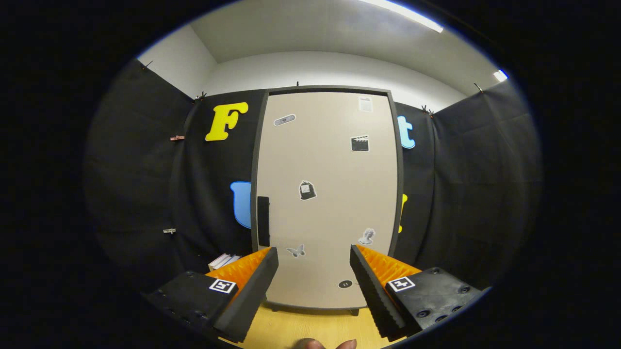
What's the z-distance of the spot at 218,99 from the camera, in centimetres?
89.7 cm
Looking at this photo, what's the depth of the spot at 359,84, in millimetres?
951 mm
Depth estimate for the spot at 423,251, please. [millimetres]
827 mm
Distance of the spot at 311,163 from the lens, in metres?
0.374 m
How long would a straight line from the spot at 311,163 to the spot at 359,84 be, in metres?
1.036 m
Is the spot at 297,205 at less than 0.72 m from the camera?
yes
